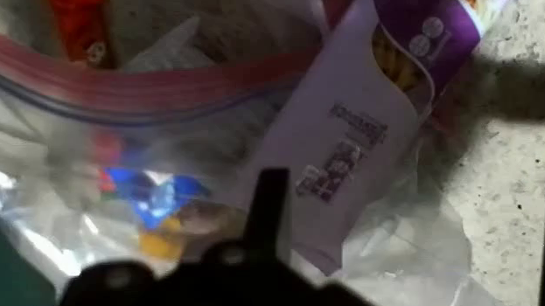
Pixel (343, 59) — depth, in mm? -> around 230 millimetres
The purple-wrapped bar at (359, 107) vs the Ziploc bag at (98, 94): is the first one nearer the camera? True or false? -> true
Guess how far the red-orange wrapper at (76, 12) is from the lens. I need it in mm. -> around 277 millimetres
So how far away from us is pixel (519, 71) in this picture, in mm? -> around 276 millimetres
